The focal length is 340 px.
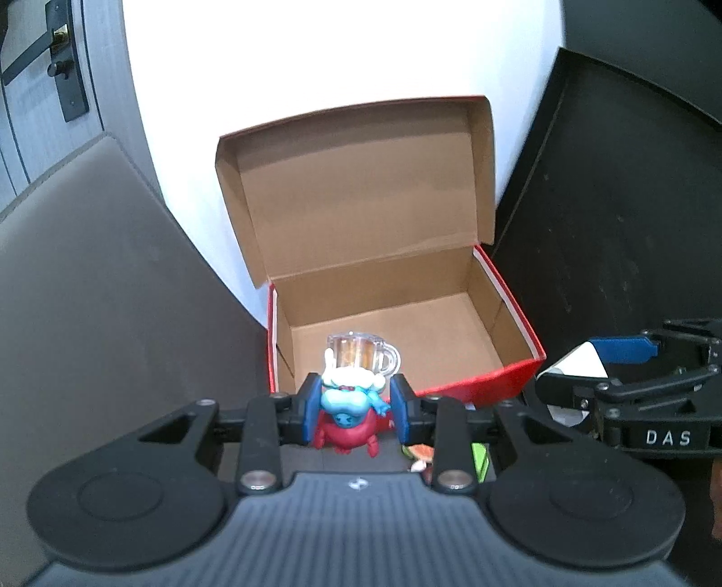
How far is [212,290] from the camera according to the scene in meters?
0.30

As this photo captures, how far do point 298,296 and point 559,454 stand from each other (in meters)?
0.46

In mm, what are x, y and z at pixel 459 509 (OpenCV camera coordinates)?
(16, 37, 50)

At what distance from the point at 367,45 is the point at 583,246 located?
15.26 inches

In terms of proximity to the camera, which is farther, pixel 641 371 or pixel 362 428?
pixel 641 371

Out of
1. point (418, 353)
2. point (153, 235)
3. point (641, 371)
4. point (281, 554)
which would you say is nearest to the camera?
point (281, 554)

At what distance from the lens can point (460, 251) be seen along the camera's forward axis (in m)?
0.46

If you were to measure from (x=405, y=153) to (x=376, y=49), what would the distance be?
14.1 cm

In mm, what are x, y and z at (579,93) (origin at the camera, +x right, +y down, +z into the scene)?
(315, -312, 352)

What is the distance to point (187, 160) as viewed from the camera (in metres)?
0.40

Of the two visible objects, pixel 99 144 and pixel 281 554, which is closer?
pixel 281 554

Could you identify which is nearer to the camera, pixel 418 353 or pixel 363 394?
pixel 363 394

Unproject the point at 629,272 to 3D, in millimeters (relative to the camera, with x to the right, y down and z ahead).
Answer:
(312, -37, 310)

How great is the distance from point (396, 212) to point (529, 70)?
276mm

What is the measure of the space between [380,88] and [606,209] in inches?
13.05

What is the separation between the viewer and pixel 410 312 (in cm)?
53.0

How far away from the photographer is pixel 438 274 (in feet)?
1.59

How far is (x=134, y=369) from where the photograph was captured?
19.0 cm

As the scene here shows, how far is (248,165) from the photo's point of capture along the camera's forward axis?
0.38 metres

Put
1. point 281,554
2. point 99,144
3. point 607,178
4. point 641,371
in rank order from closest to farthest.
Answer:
point 281,554, point 99,144, point 641,371, point 607,178

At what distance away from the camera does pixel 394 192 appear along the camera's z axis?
41.0cm

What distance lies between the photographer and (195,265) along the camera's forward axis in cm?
28.5
